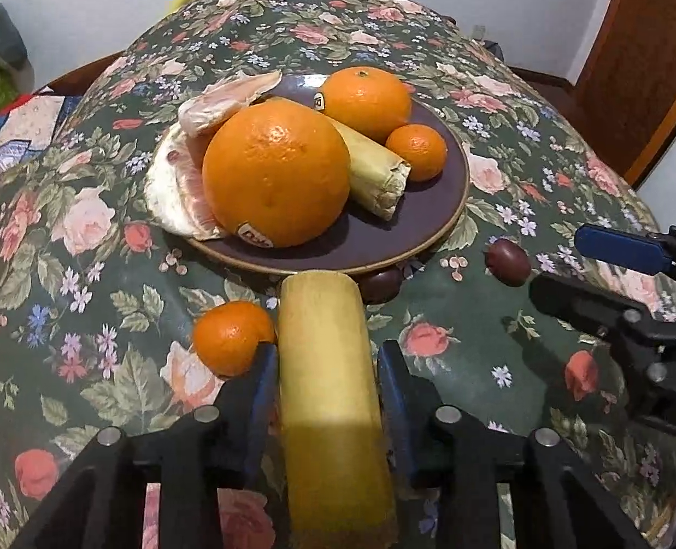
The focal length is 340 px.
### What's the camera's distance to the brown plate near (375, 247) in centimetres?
about 16.5 centimeters

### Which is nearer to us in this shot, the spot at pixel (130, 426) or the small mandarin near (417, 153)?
the spot at pixel (130, 426)

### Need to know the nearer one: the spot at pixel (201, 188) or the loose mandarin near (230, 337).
the loose mandarin near (230, 337)

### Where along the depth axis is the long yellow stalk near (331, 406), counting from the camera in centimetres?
about 10.2 centimeters

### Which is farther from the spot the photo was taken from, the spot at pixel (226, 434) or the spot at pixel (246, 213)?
the spot at pixel (246, 213)

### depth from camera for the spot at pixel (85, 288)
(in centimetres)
about 14.3 centimeters

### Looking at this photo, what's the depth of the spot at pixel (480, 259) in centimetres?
about 17.2 centimeters

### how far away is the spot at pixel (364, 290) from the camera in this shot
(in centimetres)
about 15.6 centimeters

